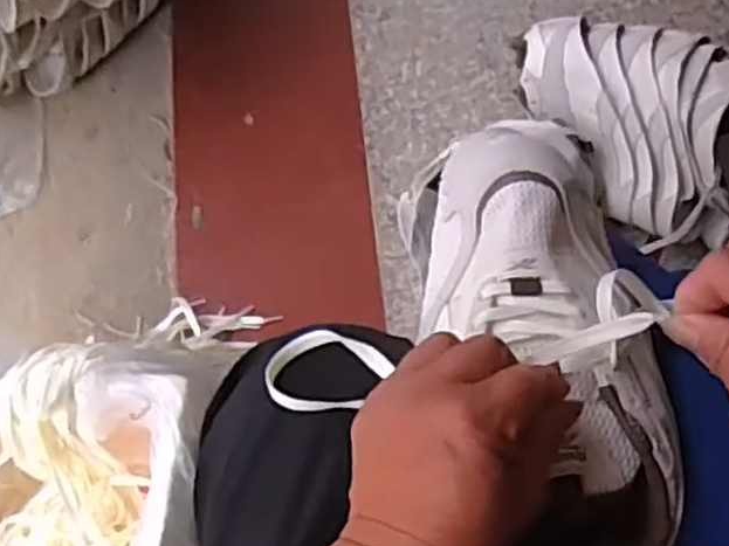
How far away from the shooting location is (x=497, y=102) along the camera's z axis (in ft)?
3.354

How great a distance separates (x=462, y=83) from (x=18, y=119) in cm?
51.6

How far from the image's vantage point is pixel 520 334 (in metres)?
0.424

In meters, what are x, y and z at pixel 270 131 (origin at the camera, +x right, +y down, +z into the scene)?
(-0.102, -0.160, 1.034)

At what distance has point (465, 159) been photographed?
1.620 ft

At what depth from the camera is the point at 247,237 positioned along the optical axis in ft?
3.208

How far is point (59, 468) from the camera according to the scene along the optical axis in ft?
2.430

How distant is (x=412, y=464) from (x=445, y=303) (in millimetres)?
158

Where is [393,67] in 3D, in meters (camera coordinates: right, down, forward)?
(0.039, -0.242, 1.050)

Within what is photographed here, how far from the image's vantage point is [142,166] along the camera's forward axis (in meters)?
1.024

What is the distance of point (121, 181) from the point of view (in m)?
1.024

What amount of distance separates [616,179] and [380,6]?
1.289 ft

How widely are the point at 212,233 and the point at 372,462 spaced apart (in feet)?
2.156

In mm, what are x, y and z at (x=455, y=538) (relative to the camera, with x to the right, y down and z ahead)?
(34, 99, 314)

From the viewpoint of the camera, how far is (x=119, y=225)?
100.6 centimetres

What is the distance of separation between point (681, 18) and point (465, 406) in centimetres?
89.4

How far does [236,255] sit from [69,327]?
190 mm

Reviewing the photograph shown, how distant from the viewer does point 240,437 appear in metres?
0.461
